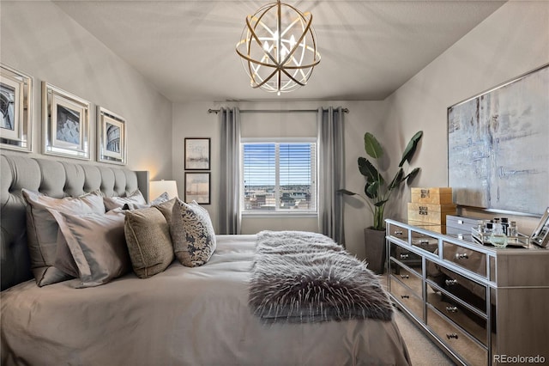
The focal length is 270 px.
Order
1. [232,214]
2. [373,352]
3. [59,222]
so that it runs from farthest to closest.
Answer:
[232,214] > [59,222] > [373,352]

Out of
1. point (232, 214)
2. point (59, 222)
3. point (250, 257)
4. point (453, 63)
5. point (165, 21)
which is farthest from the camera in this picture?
point (232, 214)

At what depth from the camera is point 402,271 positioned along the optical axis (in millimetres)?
2539

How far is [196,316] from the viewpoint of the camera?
122 centimetres

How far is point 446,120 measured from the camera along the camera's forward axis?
2732mm

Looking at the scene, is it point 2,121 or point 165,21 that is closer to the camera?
point 2,121

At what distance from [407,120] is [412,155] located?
0.49 meters

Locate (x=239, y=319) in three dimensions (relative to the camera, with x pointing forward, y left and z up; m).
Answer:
(1.21, 0.15, -0.60)

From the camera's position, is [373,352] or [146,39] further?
[146,39]

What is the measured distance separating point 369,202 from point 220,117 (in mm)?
2624

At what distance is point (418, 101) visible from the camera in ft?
10.7

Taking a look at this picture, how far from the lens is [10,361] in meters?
1.21

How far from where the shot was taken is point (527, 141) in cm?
183

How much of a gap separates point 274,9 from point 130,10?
1083mm

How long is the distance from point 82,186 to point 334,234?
3.19 metres

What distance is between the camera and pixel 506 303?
144 cm

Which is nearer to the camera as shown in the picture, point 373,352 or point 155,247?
point 373,352

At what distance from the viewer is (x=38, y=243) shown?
4.74 ft

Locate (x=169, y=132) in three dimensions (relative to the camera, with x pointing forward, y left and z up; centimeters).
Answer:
(413, 159, 76)

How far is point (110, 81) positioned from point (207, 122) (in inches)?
66.8

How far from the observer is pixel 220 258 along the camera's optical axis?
179 cm

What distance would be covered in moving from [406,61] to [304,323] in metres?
2.88

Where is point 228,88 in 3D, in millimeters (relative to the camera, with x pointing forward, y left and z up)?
(3629, 611, 1262)
